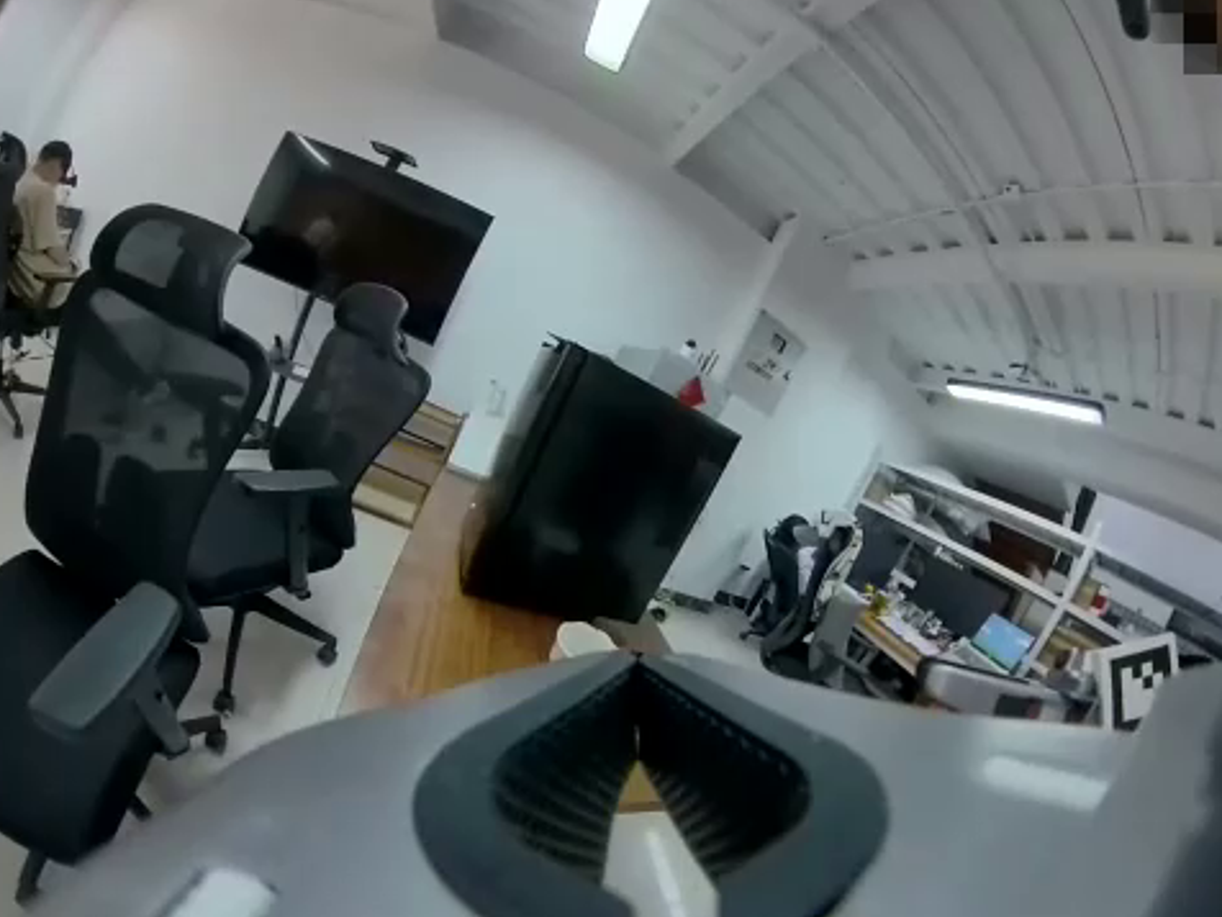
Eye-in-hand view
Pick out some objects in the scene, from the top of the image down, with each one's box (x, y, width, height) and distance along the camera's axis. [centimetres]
1. black flat screen tv: [241, 131, 252, 211]; 135.7 cm
2. black office chair: [190, 283, 241, 429]; 71.9 cm
3. black mini fridge: [460, 339, 279, 283]; 66.7 cm
4. black computer monitor: [847, 506, 62, 85]; 318.9 cm
5. black office chair: [739, 514, 67, 126]; 259.4 cm
6. black office chair: [760, 527, 95, 154]; 166.1 cm
7. black computer monitor: [909, 557, 102, 80]; 195.8 cm

